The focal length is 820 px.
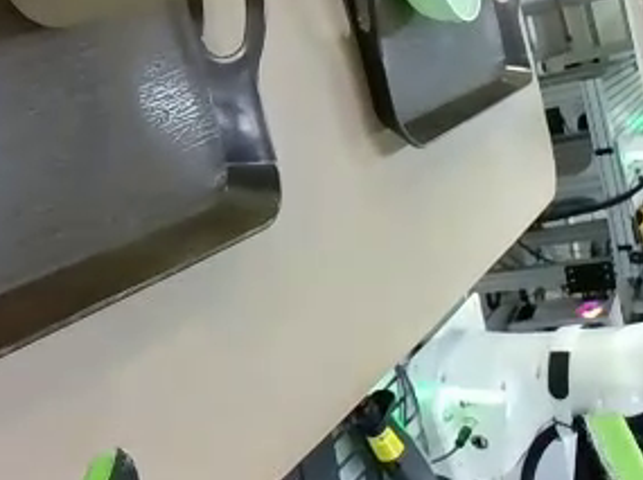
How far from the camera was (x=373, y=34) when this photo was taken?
0.70 metres

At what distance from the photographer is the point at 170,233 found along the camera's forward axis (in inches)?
18.56

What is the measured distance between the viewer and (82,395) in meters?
0.41

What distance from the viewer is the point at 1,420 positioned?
0.36 m

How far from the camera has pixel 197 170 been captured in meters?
0.52

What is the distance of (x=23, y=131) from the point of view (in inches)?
15.22

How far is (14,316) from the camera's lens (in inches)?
14.09

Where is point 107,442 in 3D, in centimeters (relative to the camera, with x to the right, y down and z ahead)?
(-11.4, 11.1, 42.3)

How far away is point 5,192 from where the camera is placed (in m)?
0.37

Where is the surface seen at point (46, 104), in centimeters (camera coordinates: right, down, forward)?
(-14.2, -6.8, 40.2)

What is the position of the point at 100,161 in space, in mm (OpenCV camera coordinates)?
(-121, -42, 437)

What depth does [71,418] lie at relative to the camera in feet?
1.32
